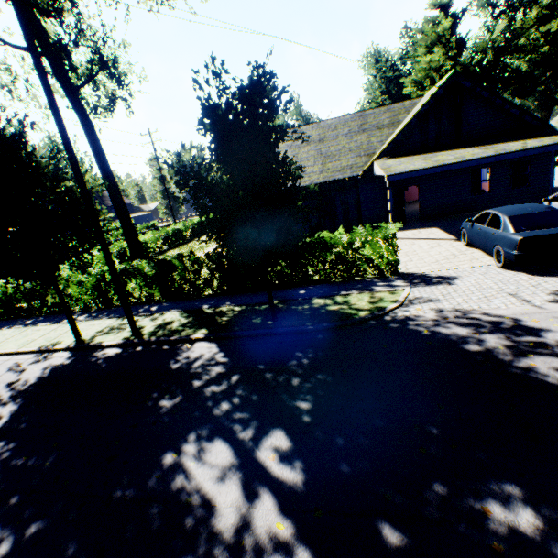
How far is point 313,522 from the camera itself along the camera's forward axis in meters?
3.43

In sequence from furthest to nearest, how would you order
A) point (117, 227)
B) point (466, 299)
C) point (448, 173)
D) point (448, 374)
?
point (117, 227)
point (448, 173)
point (466, 299)
point (448, 374)

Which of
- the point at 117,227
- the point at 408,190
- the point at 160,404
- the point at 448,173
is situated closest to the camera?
the point at 160,404

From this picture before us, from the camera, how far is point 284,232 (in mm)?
7715

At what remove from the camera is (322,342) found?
280 inches

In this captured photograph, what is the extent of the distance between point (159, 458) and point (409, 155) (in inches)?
731

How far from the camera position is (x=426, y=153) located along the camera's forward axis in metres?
16.5

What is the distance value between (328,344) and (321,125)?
20.2 metres

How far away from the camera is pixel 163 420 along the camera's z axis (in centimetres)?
551

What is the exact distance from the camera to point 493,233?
943cm

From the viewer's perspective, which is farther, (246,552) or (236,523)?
(236,523)

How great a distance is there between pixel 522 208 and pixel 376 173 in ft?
30.7

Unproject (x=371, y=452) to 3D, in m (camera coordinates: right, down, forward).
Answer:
(1.28, 2.40, 4.13)

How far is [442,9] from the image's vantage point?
40.3m

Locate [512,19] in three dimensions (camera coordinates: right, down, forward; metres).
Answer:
(41.71, -46.42, 52.33)

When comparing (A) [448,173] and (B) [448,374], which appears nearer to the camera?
(B) [448,374]

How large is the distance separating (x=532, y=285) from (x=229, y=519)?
8741 millimetres

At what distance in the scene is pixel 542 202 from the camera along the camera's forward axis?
12.3 meters

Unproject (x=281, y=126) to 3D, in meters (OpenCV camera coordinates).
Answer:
(0.05, -3.07, 5.85)

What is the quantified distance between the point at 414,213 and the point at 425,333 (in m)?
17.6

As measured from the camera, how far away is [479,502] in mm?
3317

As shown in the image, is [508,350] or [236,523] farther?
[508,350]

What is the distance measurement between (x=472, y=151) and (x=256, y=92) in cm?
1304
